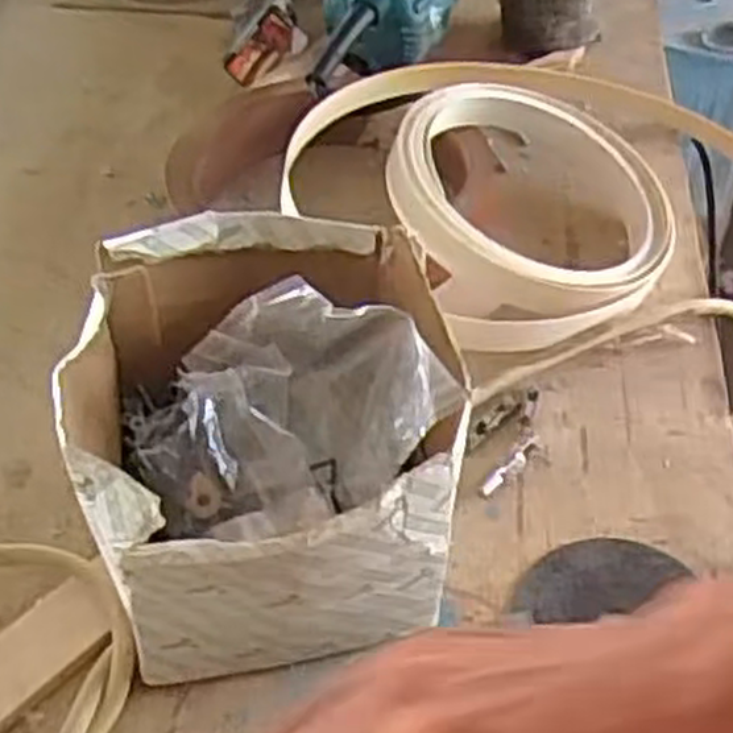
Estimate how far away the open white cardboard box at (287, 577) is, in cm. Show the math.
Edge pixels: (257, 212), (257, 670)
Actual size ≈ 18.5 cm
Size in the image = 670 − 212 = 458 px
Focal length ≈ 1060 px
Distance = focal length × actual size ÷ size in the image = 1060 × 18.5 ÷ 458 = 42.8 cm
